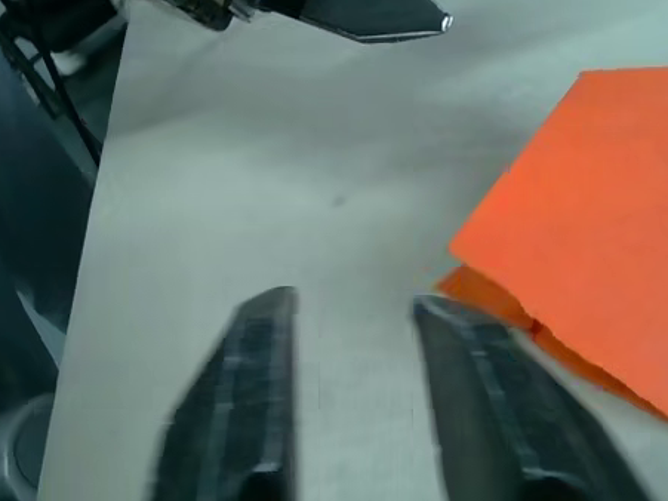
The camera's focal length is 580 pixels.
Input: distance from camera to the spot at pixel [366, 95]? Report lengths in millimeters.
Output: 244
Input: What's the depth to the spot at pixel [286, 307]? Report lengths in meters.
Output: 0.088
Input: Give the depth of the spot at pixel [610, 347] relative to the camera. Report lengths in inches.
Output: 5.8
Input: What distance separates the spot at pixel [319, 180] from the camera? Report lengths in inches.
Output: 9.0
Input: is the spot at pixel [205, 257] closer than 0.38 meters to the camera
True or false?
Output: true
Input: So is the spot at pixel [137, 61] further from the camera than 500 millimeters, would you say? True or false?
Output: false
